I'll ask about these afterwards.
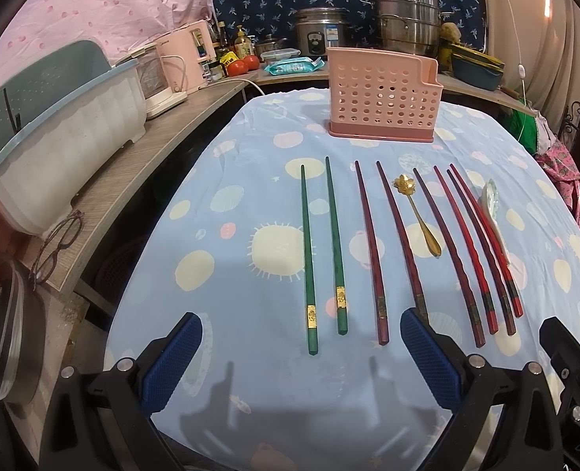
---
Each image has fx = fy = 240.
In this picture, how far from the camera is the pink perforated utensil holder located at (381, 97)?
304 mm
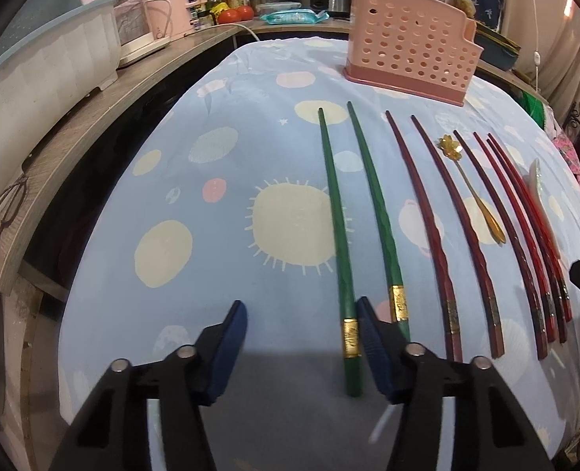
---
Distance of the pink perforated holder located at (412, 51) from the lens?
208 mm
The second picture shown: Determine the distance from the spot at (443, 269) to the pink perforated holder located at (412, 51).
271 mm
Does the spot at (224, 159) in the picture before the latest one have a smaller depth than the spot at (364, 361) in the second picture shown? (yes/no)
no
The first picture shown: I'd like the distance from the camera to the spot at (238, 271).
226 mm
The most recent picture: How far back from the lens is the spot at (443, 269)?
127 mm
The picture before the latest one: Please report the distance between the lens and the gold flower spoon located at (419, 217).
240 mm
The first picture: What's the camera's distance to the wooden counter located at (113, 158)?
392 mm
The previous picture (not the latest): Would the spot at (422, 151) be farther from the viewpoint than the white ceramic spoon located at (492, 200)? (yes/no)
yes
